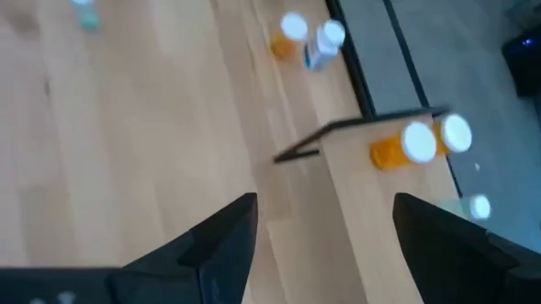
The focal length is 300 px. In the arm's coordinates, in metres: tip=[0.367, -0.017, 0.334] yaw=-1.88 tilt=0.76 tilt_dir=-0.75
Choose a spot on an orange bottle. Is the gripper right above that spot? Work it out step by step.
Orange bottle: at (409, 148)
Where the gripper would land: (210, 240)
Error right in the image ≈ 0.176 m
Error up in the image ≈ 0.092 m
Image right, in the arm's axes = (cos(yaw), sin(yaw)) = (cos(-1.88), sin(-1.88)) = (-0.304, -0.953)
Image up, in the arm's axes = (-sin(yaw), cos(yaw)) = (0.953, -0.304)
Move = error right · image right + error up · image up = 0.176 · (-0.304, -0.953) + 0.092 · (0.953, -0.304) = (0.034, -0.196) m
New position = tip + move = (0.367, -0.017) + (0.034, -0.196) = (0.401, -0.213) m
Distance to move = √(0.034² + (-0.196)²) = 0.199 m
Lined up (within 0.02 m)? 0.199 ≥ 0.02, so no
